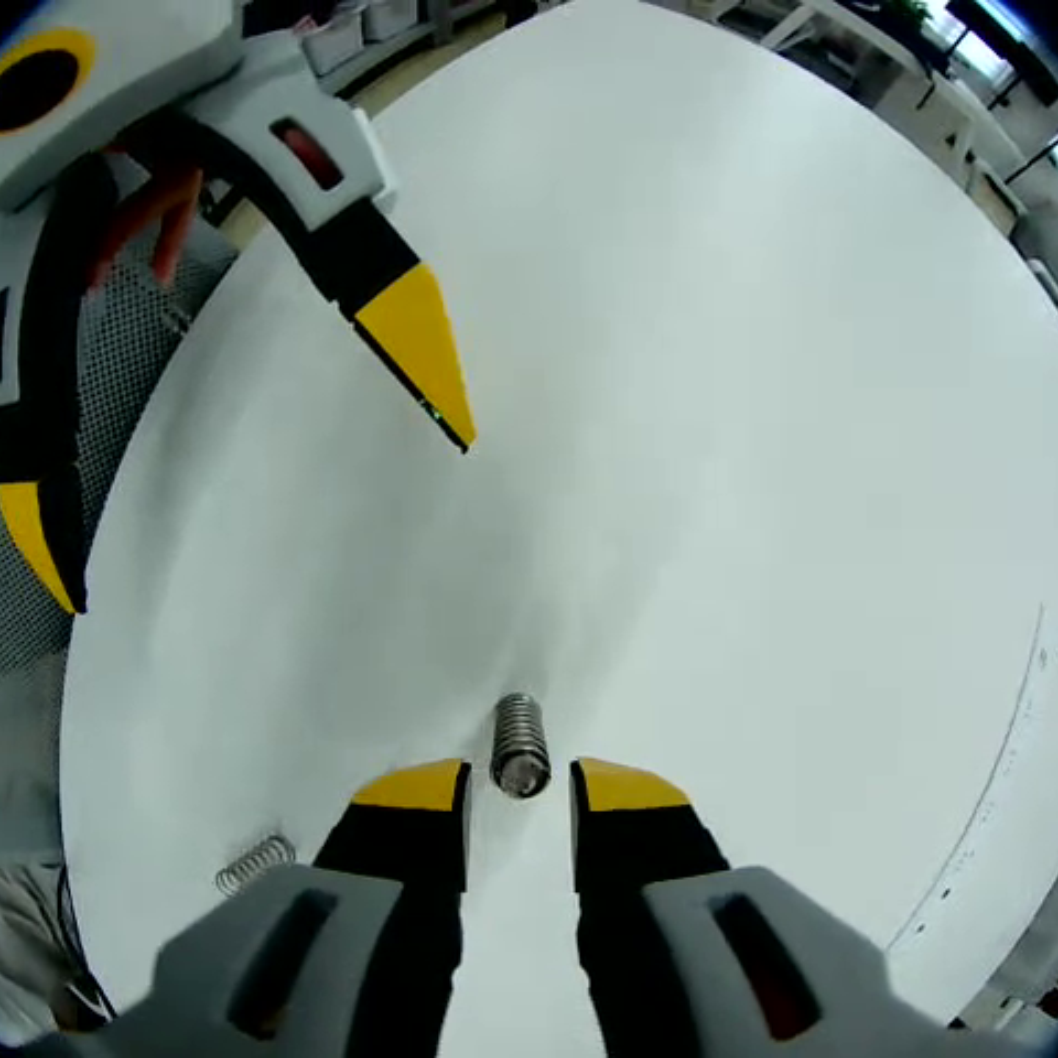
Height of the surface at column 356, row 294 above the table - 8.0 centimeters
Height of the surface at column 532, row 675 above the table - 0.0 centimeters
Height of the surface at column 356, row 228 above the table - 8.9 centimeters
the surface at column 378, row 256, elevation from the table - 8.4 centimeters
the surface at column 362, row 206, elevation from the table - 9.2 centimeters
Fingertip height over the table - 4.1 centimeters
